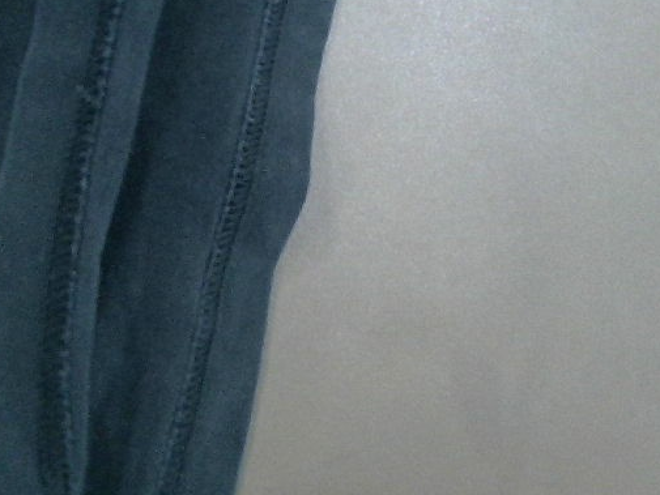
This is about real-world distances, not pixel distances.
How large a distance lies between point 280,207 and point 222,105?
31 mm

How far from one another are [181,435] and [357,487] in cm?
5.2

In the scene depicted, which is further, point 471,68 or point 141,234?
point 471,68

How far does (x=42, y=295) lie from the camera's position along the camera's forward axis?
143 mm

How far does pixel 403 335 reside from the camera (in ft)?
0.581

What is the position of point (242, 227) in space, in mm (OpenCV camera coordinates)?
(-23, -5, 161)

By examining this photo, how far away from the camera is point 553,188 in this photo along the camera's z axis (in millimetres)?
193

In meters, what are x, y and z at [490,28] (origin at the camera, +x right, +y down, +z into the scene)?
(0.051, -0.070, 0.192)

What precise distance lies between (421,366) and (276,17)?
4.27 inches

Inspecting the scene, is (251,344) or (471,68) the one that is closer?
(251,344)

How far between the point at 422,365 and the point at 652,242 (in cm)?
9.0

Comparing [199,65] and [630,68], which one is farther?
[630,68]

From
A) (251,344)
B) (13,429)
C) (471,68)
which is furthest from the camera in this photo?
(471,68)

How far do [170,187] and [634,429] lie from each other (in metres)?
0.160

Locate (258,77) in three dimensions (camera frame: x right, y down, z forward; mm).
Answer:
(-20, -47, 165)

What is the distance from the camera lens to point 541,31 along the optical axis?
197 mm

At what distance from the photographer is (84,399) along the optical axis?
147 mm

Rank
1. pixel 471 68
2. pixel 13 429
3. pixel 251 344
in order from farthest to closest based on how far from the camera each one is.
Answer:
1. pixel 471 68
2. pixel 251 344
3. pixel 13 429

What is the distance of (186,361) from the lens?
6.10 inches

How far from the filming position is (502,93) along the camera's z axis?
191 mm

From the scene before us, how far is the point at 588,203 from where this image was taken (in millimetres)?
196

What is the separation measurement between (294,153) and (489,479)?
11.1 centimetres

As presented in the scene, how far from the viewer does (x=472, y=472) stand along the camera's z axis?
179 mm
